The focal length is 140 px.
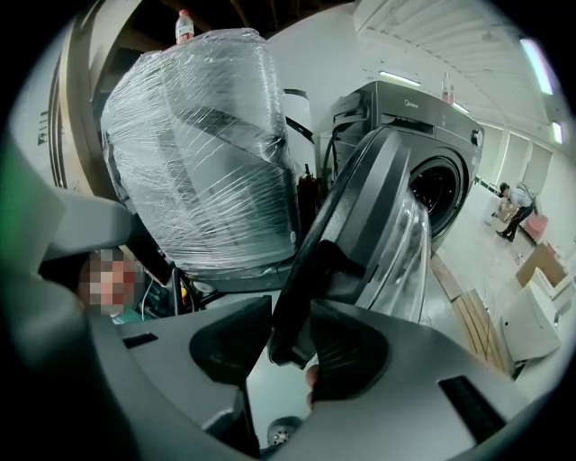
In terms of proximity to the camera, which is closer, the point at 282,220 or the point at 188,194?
the point at 188,194

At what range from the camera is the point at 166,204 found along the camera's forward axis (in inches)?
13.77

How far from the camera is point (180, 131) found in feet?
0.80

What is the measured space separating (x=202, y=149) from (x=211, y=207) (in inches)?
6.65

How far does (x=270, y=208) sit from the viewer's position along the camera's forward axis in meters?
0.43

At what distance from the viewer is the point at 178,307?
0.40 meters

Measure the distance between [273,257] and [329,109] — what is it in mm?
1687

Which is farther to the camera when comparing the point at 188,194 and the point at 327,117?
the point at 327,117

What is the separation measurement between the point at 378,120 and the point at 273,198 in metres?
0.38

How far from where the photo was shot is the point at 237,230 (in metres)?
0.44

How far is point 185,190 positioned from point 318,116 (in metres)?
1.60

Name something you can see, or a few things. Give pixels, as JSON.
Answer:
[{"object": "door", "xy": [378, 208]}]

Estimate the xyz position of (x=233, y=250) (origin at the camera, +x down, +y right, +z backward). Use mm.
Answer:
(71, -214, -485)

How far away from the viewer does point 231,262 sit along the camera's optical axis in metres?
0.52

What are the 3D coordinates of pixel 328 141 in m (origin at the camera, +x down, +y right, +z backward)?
(-0.838, 0.346, -1.111)

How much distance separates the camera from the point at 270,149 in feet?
1.16

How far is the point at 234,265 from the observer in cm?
53.2

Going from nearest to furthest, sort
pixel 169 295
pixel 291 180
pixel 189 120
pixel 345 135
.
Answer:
pixel 189 120 → pixel 291 180 → pixel 345 135 → pixel 169 295
